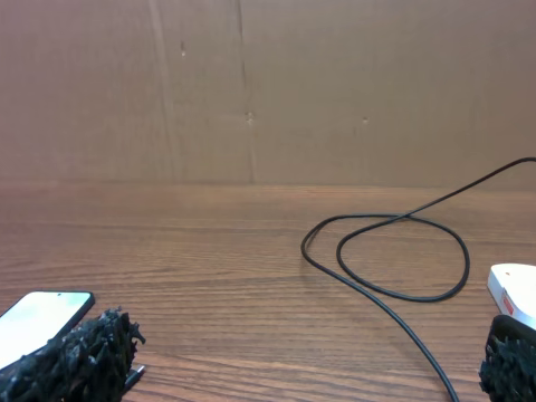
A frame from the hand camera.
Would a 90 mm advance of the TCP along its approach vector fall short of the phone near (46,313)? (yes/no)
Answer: Yes
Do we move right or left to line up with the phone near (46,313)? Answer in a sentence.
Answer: For alignment with the phone near (46,313), the direction of travel is left.
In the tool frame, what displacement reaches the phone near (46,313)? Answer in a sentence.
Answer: It's 261 mm to the left, 175 mm down and 198 mm forward in the gripper's frame.
